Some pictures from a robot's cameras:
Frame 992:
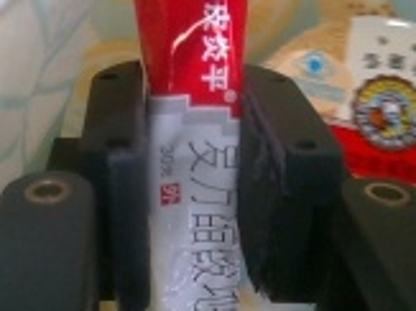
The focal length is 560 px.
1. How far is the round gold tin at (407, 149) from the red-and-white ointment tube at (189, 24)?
~7.1cm
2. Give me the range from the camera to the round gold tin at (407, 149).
~13.1cm
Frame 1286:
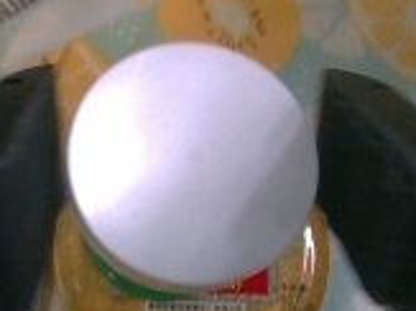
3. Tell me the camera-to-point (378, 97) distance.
~9.9cm
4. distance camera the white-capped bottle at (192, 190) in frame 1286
~8.0cm
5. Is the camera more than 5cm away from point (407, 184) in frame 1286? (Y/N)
Y
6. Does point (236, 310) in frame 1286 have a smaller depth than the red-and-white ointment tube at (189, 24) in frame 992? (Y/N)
N
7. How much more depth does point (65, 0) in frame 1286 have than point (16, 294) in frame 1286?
~9.6cm
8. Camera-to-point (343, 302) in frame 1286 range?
~16.2cm
